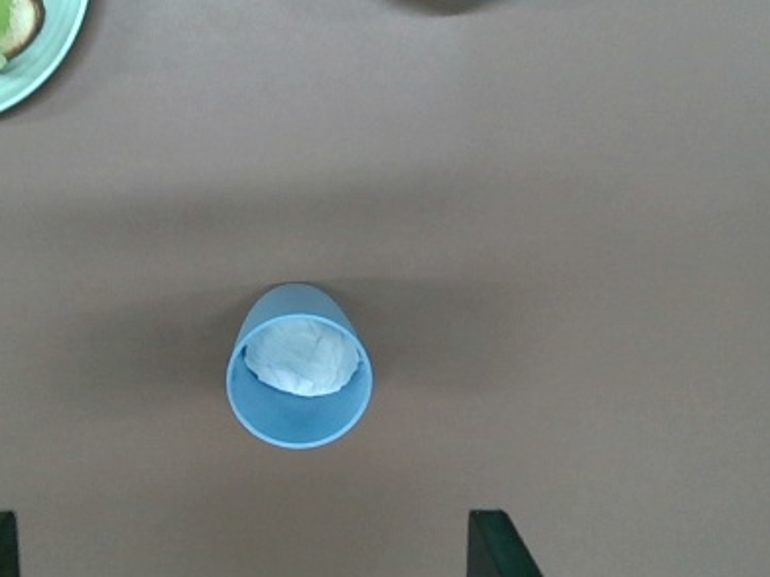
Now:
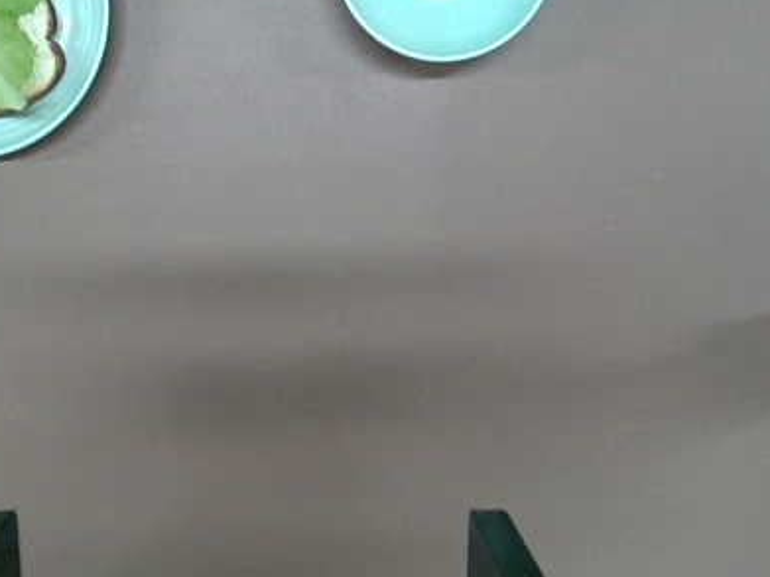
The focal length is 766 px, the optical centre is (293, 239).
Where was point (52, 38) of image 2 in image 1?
out of view
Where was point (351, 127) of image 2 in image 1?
[366, 72]
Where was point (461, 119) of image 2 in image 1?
[486, 59]
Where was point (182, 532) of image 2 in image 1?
[199, 511]
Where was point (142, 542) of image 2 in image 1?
[158, 523]
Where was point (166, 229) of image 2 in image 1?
[167, 192]
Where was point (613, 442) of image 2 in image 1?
[647, 395]
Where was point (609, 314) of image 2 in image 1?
[644, 263]
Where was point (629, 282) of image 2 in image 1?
[665, 228]
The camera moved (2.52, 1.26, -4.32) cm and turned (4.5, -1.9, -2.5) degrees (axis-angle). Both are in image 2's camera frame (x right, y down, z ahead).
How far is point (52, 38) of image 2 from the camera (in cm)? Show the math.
In image 1: out of view, so can't triangulate
Depth by eye ≈ 51.1 cm
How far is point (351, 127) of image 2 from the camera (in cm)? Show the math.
In image 1: (366, 72)
Lens distortion: small
With the camera's turn undone = (366, 72) rotated by (-4.5, 1.9, 2.5) degrees = (396, 137)
Parallax in x = 396 − 351 = 45 px
Pixels from centre = 396 − 293 = 103 px
Depth = (focal length × move right − pixels from centre × move ahead) ÷ parallax = (766 × 2.52 − 103 × (-4.32)) ÷ 45 = (1930.32 − (-444.96)) ÷ 45 = 2375.28 ÷ 45 = 52.8 cm
